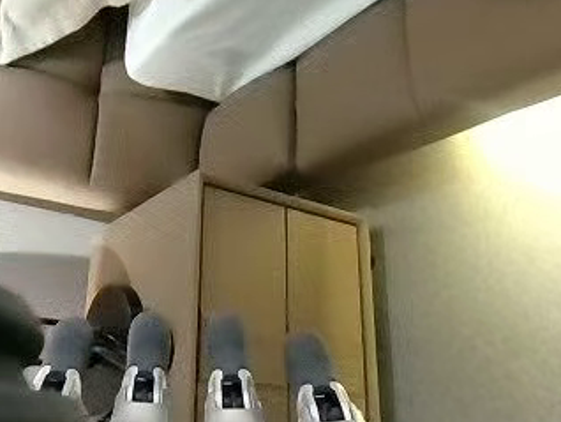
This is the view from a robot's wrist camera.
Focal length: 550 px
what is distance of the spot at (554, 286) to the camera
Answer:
~73.6 centimetres
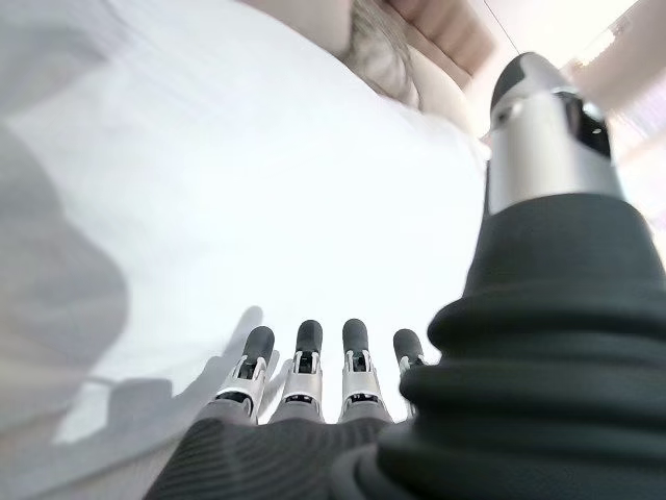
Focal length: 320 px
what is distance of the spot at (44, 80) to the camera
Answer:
~27.6 centimetres
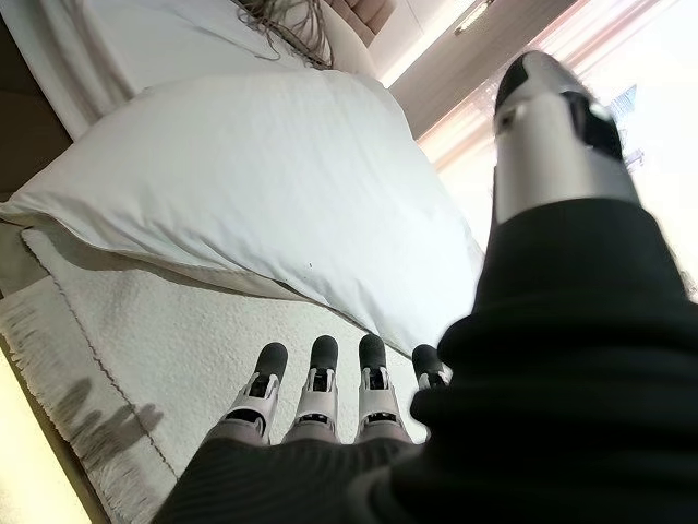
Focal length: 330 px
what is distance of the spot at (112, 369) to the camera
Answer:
~38.8 centimetres
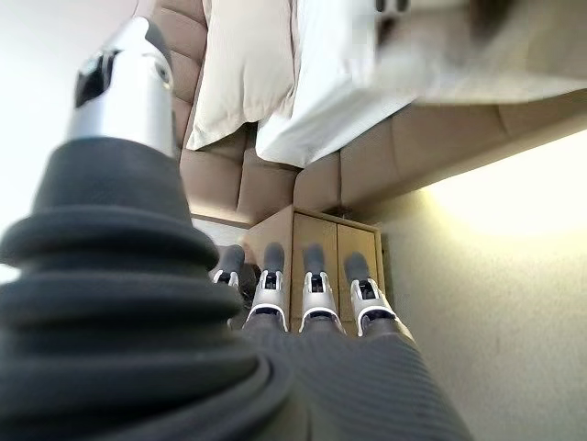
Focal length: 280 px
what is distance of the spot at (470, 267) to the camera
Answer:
~65.6 centimetres
